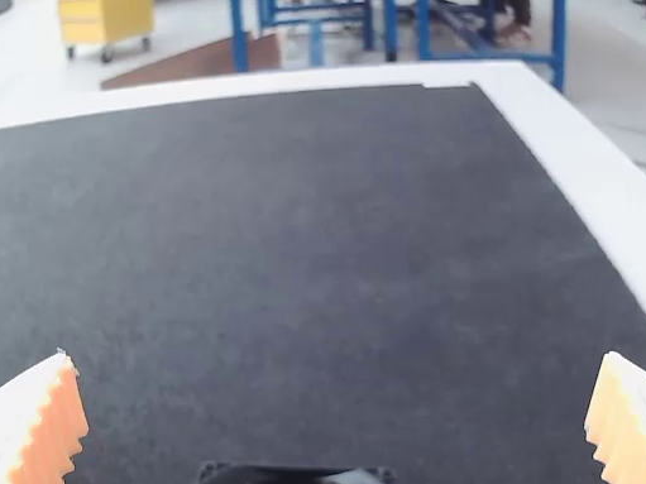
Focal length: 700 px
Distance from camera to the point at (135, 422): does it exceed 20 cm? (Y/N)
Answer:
Y.
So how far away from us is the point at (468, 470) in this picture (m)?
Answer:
0.338 m.
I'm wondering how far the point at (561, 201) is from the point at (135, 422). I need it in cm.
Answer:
42.1 cm.
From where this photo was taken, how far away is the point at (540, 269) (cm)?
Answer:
50.5 cm.
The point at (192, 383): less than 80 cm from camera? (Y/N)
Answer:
Y.
